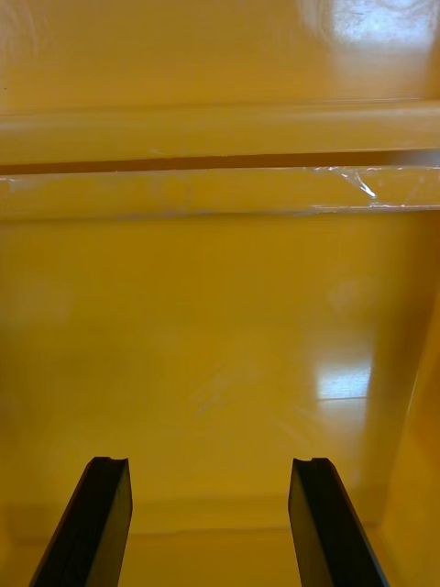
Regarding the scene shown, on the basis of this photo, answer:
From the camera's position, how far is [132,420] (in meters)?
0.25

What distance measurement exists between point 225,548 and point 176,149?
0.30m

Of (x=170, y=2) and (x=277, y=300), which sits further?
(x=277, y=300)

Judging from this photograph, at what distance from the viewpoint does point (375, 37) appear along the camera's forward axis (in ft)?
0.53

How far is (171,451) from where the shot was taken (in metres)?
0.26

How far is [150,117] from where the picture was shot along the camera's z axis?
116mm

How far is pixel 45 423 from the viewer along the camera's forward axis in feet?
0.80

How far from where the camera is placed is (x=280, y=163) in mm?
124

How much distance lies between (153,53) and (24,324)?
0.529ft

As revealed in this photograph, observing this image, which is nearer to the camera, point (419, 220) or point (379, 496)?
point (419, 220)

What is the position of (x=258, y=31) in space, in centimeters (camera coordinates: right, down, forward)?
(2.0, -11.7, 16.0)

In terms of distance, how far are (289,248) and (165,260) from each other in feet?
0.23

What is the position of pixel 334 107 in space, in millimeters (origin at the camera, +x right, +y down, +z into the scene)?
(41, -62, 120)

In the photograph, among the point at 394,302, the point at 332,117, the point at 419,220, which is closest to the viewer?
the point at 332,117

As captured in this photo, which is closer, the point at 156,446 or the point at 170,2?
the point at 170,2

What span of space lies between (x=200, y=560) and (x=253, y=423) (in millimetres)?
128

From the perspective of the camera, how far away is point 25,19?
0.509ft

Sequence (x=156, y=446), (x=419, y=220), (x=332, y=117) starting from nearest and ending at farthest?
(x=332, y=117), (x=419, y=220), (x=156, y=446)

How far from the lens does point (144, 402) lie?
24.0 centimetres

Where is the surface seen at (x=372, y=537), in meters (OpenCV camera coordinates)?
(0.132, 0.200, 0.293)

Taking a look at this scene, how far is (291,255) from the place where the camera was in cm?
20.4

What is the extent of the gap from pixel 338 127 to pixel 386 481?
10.86 inches

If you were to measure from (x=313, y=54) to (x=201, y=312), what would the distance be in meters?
0.14
